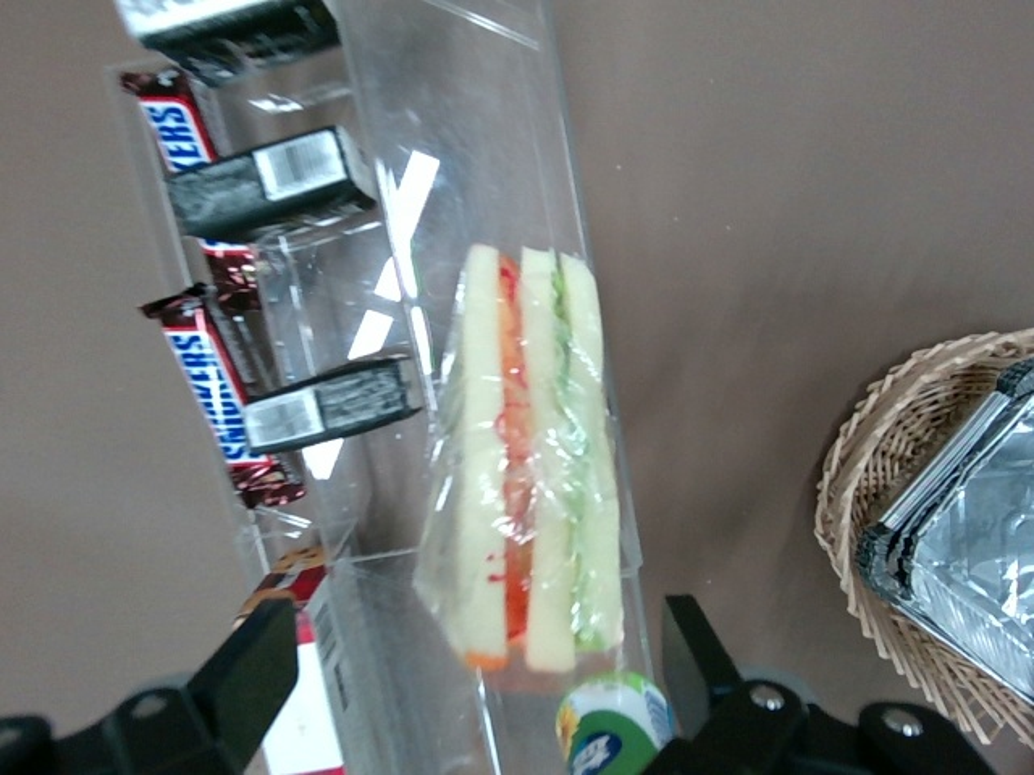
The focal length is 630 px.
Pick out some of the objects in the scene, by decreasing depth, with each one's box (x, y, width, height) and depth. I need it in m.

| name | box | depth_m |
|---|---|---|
| wicker basket | [816, 329, 218, 419] | 0.393 |
| silver foil package | [856, 360, 178, 341] | 0.355 |
| snickers bar | [141, 284, 164, 225] | 0.352 |
| snickers bar | [121, 68, 139, 244] | 0.332 |
| clear plastic organizer | [115, 0, 538, 775] | 0.309 |
| green yellow round container | [557, 673, 117, 102] | 0.244 |
| wrapped sandwich | [417, 245, 207, 428] | 0.169 |

